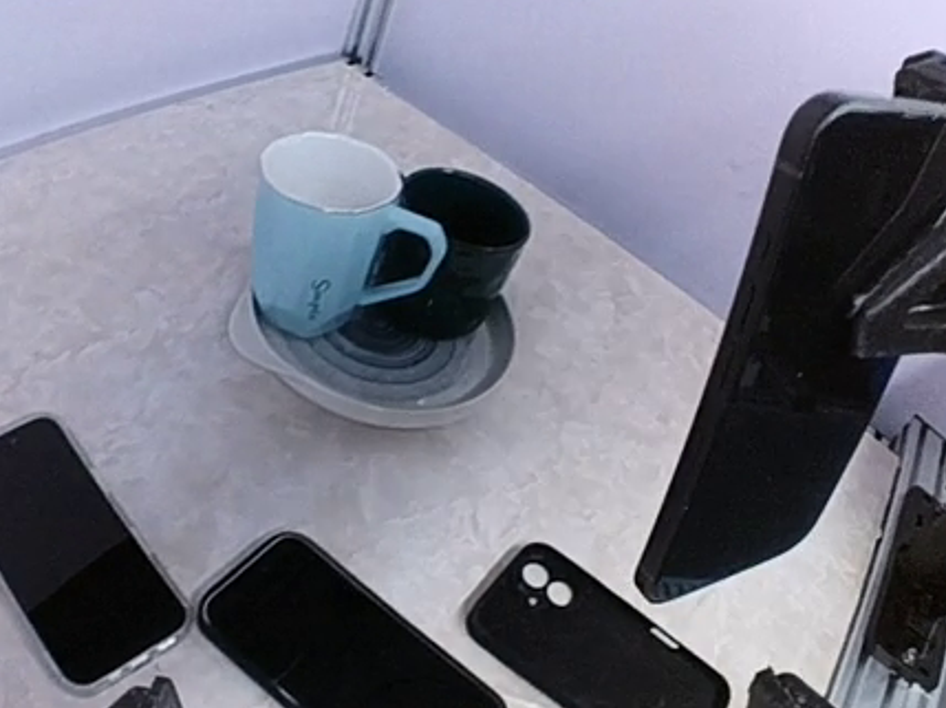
Input: Toward which side of the frame must the dark mug near column 481, row 219 be moved to get to the light blue mug near column 314, row 186? Say left or right.
Output: left
Input: Is the light blue mug near column 314, row 186 less than 5 cm wide from edge to edge?
Output: no
Input: Measured from the light blue mug near column 314, row 186, is the phone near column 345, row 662 up or down in the camera frame?
Output: down
Input: Which way, up or down in the image, would the dark mug near column 481, row 219 have to slide to end up at the phone?
Output: down
Input: Is the dark mug near column 481, row 219 a place that the phone reaches by moving closer to the camera or farther from the camera?
Output: farther
